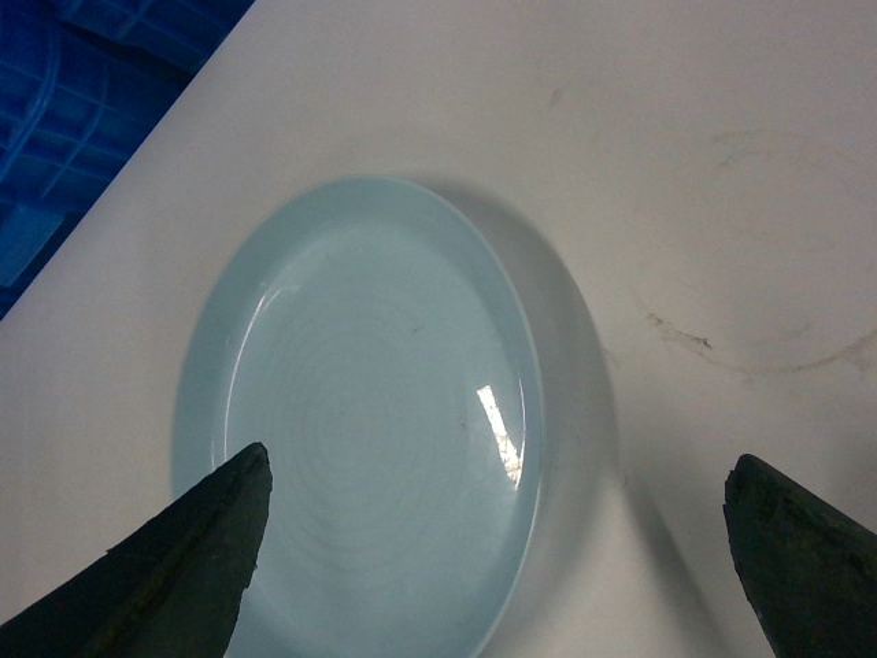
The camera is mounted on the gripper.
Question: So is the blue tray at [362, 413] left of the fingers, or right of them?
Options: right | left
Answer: left

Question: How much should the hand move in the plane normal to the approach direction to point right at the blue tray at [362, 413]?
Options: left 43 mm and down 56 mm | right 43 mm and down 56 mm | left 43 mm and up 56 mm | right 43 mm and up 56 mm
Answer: left 43 mm and down 56 mm

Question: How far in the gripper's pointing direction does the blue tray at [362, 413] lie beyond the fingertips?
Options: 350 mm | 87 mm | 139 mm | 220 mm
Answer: 87 mm

